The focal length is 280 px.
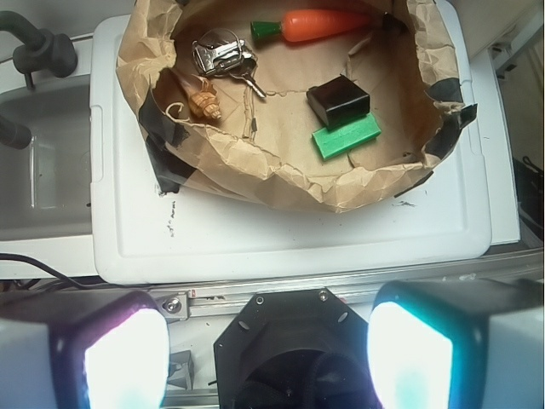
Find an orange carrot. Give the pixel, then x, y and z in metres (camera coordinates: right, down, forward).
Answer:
(323, 23), at (0.065, -0.188, 0.275)

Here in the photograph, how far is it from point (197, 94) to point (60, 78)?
0.603ft

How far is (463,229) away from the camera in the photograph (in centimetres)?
27.6

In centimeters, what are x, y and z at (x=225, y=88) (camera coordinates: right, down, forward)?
(-3.5, -12.6, 29.1)

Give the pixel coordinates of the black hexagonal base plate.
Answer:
(282, 340)

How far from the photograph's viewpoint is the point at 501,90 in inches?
11.21

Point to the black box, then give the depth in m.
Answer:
[338, 100], 0.251 m

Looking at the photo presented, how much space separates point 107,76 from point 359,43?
26.9cm

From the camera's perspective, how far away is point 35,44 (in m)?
0.263

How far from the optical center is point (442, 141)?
16.9 centimetres

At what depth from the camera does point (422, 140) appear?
0.259 metres

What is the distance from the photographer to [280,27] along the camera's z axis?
0.279m

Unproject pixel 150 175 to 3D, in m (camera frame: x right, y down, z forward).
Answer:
(-0.113, -0.034, 0.290)

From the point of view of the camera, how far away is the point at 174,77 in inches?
11.38

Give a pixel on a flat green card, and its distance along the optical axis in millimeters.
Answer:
(346,137), 269 millimeters

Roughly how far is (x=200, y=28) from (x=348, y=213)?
0.817 feet

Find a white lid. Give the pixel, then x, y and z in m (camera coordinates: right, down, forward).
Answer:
[299, 230], at (0.040, 0.022, 0.281)

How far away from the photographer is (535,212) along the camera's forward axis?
0.275 m

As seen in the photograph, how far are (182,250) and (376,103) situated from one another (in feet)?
0.821
